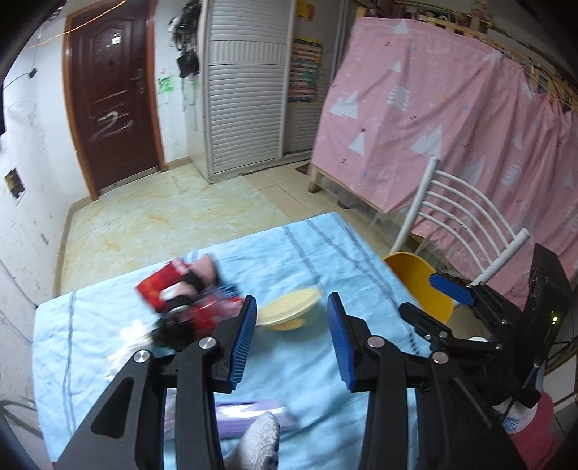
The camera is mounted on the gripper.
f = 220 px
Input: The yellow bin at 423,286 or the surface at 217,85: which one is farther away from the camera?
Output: The surface at 217,85
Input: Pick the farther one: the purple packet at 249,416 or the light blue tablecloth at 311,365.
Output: The light blue tablecloth
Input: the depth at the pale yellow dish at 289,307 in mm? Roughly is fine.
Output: ~219 mm
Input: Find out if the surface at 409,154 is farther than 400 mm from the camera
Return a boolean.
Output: True
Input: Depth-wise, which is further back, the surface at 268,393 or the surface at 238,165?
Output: The surface at 238,165
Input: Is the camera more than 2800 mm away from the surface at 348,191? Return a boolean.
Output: False
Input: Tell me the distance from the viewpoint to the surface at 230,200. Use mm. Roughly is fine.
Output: ~1667 mm
